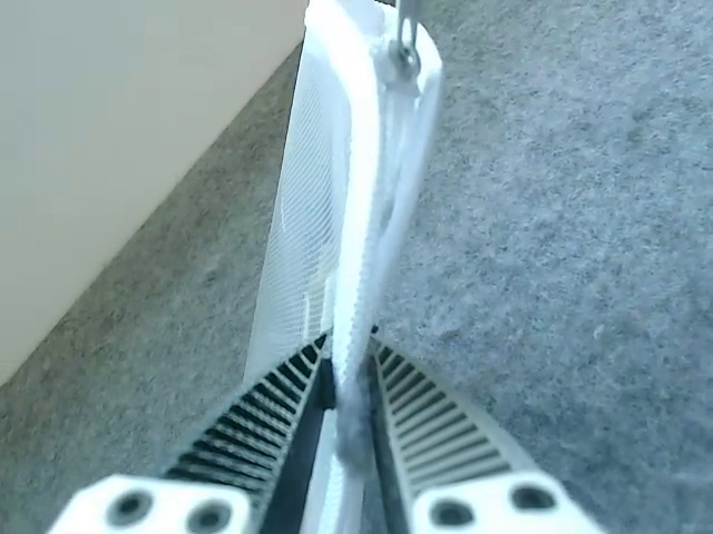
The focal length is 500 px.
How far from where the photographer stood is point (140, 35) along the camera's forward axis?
0.41 m

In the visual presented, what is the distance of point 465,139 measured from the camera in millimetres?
324

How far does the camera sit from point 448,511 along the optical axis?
0.07 metres

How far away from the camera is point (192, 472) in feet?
0.27

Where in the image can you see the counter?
[556,223]

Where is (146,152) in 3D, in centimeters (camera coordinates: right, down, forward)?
(-18.5, -10.1, 44.3)

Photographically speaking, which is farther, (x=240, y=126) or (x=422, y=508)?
(x=240, y=126)

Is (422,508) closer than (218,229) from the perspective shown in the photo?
Yes

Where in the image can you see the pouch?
(322, 200)

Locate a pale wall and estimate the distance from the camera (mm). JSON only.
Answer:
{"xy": [110, 134], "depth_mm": 418}

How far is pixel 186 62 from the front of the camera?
0.44m

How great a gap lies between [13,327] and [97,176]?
14.6cm

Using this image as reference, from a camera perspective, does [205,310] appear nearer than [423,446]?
No

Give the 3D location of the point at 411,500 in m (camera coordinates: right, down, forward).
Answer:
(0.008, 0.036, 0.078)

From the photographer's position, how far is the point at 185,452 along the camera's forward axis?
87 millimetres

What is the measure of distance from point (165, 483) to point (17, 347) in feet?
1.46

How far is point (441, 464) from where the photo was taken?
0.276 ft

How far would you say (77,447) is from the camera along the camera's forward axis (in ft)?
1.18

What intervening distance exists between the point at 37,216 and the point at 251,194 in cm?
17.6

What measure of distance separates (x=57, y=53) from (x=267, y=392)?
0.39 m
